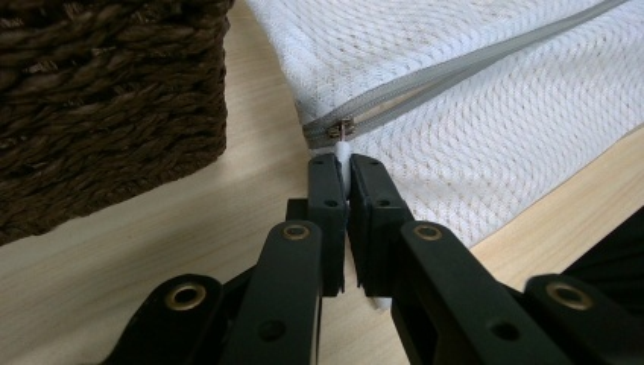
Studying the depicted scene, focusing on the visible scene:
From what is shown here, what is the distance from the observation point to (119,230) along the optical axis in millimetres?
118

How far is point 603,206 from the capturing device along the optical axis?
0.185 metres

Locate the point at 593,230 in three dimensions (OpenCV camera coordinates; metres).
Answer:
(0.148, 0.026, 0.178)

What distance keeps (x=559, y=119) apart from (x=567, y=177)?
0.105 ft

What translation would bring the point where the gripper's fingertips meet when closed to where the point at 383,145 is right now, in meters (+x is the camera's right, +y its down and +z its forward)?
(0.016, -0.018, 0.029)

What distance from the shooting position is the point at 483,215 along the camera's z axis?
155mm

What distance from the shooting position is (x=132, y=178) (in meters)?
0.110

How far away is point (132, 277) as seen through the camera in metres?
0.115

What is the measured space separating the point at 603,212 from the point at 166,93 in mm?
226

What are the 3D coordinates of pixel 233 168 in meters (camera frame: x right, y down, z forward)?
(-0.037, -0.006, 0.136)

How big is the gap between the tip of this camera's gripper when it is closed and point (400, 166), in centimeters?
3.9

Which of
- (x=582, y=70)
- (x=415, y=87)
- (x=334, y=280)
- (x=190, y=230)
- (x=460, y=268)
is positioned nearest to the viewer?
(x=460, y=268)

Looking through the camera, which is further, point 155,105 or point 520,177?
point 520,177

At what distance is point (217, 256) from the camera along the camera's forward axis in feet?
0.410

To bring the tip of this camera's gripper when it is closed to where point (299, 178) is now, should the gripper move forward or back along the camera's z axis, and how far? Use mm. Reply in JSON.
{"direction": "forward", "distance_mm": 31}

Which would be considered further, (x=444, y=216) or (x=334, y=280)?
(x=444, y=216)

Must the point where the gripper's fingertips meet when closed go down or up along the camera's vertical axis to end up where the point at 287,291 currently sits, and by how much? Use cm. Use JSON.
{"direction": "down", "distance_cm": 1.7}

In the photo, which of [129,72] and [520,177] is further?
[520,177]

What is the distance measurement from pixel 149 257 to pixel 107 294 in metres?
0.017

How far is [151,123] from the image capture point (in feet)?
0.285

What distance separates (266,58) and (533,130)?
0.143 m

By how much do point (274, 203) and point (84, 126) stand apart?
7.4 cm

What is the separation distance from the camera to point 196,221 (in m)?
0.126

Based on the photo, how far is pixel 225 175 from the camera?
13.4cm

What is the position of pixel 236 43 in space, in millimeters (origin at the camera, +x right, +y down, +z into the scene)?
(-40, -65, 153)

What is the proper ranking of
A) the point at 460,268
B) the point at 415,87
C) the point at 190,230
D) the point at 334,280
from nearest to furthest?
the point at 460,268 → the point at 334,280 → the point at 190,230 → the point at 415,87

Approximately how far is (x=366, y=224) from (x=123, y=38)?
6.4 cm
